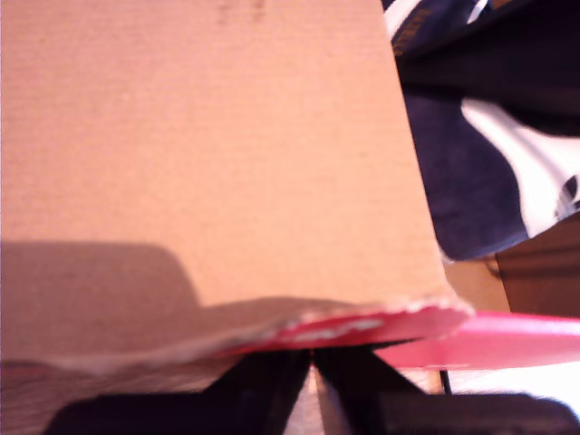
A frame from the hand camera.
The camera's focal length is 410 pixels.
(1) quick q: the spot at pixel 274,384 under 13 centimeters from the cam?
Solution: Yes
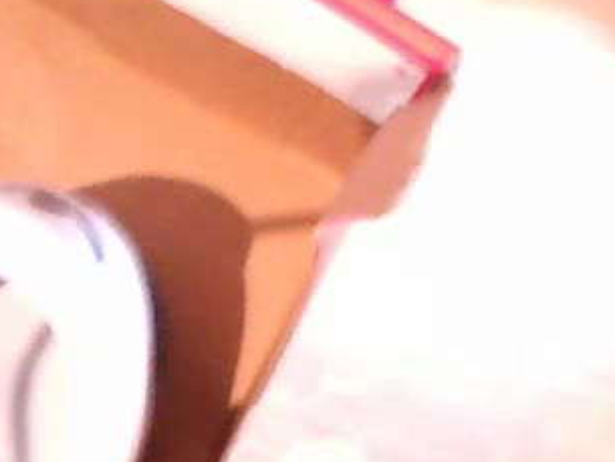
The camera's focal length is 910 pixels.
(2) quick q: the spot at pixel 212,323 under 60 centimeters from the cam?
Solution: Yes
